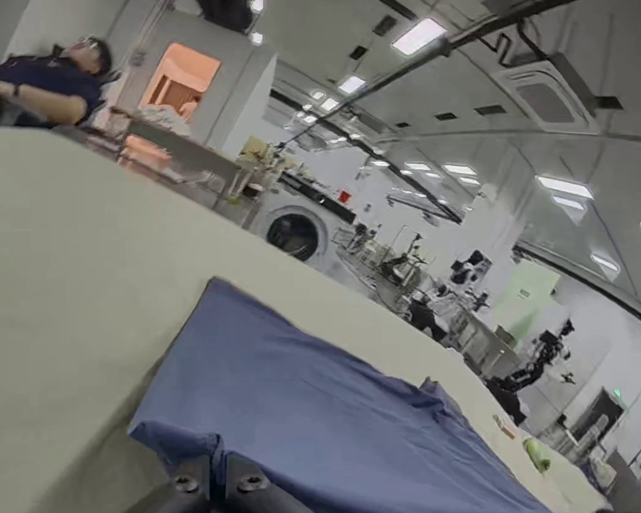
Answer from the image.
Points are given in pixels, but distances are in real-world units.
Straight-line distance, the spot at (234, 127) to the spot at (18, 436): 721.1 cm.
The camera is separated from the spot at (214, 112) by 644.5 cm.
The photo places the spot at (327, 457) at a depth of 29.6 cm.
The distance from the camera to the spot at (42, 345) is 21.2 cm.
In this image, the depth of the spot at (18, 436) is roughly 13.6 cm.
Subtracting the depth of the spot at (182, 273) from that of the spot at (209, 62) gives 570.0 cm.
